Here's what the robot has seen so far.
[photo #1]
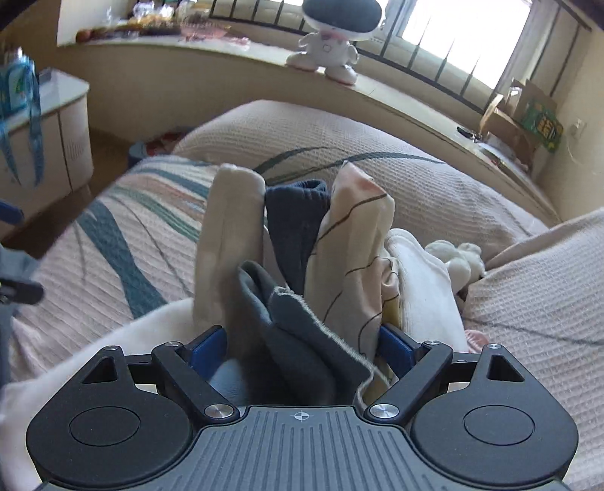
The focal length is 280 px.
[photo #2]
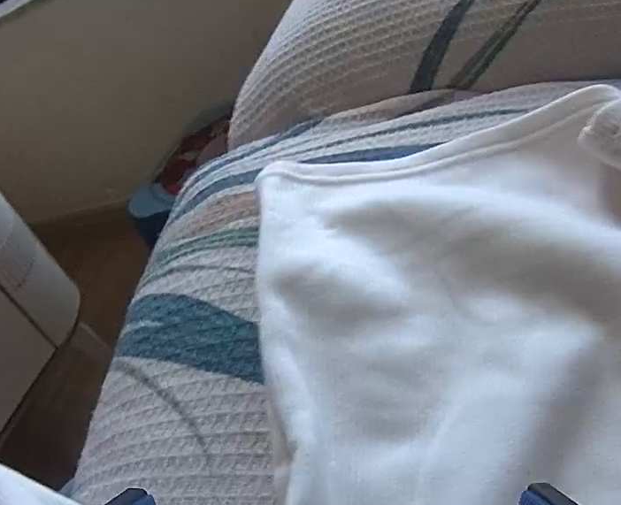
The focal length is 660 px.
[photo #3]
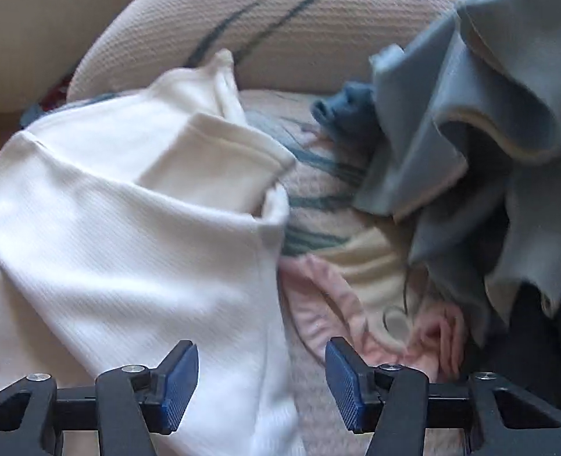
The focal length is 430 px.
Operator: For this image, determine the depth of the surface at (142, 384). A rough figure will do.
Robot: 4 inches
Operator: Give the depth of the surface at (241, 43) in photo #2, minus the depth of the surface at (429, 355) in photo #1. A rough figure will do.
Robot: 33 inches
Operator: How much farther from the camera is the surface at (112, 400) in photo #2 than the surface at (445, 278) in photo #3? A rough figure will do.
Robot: 5 inches
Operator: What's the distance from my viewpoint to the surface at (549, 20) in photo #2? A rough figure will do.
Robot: 16 inches
